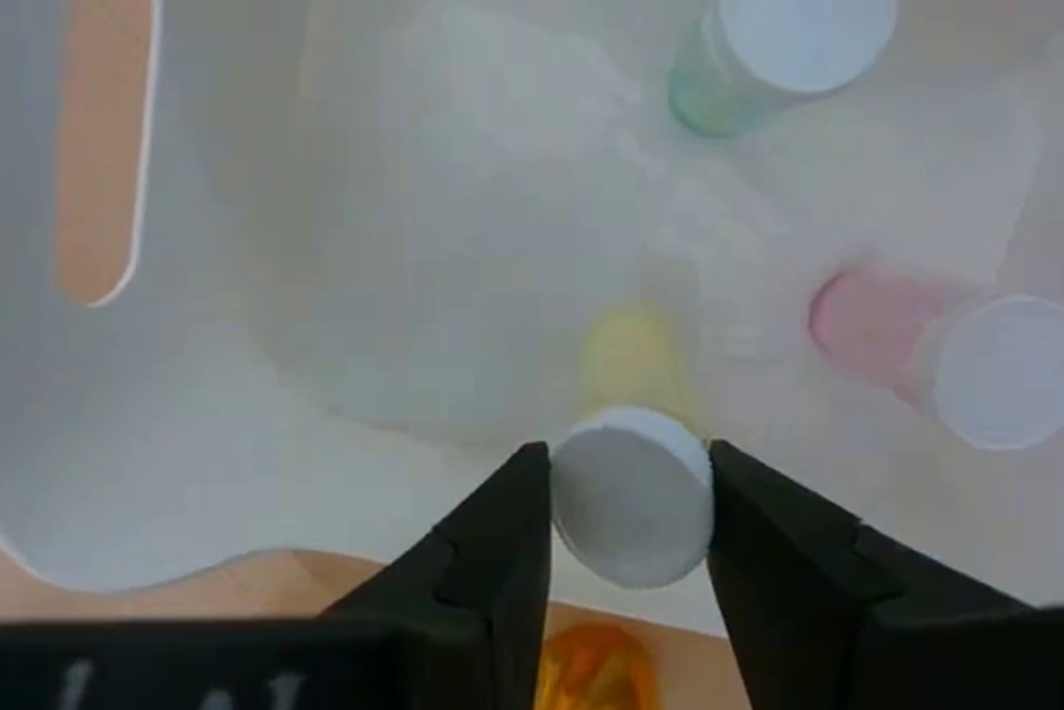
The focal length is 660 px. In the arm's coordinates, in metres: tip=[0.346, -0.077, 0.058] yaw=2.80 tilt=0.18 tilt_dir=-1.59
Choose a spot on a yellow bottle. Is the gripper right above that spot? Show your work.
Yellow bottle: pixel (630, 437)
Spot straight below the gripper: (630, 476)
Error right in the picture ≈ -0.001 m
Error up in the picture ≈ 0.011 m
Picture right, in the arm's axes = (cos(yaw), sin(yaw)) = (cos(2.80), sin(2.80)) = (-0.942, 0.335)
Picture up, in the arm's axes = (-sin(yaw), cos(yaw)) = (-0.335, -0.942)
Move = error right × picture right + error up × picture up = -0.001 × (-0.942, 0.335) + 0.011 × (-0.335, -0.942) = (-0.003, -0.011) m
Goal = tip + move = (0.346, -0.077) + (-0.003, -0.011) = (0.343, -0.088) m
Distance to move = √((-0.003)² + (-0.011)²) = 0.011 m
Lined up (within 0.02 m)? 0.011 < 0.02, so yes
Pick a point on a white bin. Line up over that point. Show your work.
White bin: pixel (207, 437)
Spot straight below the gripper: (630, 476)
Error right in the picture ≈ -0.089 m
Error up in the picture ≈ -0.004 m
Picture right, in the arm's axes = (cos(yaw), sin(yaw)) = (cos(2.80), sin(2.80)) = (-0.942, 0.335)
Picture up, in the arm's axes = (-sin(yaw), cos(yaw)) = (-0.335, -0.942)
Move = error right × picture right + error up × picture up = -0.089 × (-0.942, 0.335) + (-0.004) × (-0.335, -0.942) = (0.085, -0.026) m
Goal = tip + move = (0.346, -0.077) + (0.085, -0.026) = (0.431, -0.103) m
Distance to move = √(0.085² + (-0.026)²) = 0.089 m
Lined up to begin with (within 0.02 m)? 0.089 ≥ 0.02, so no
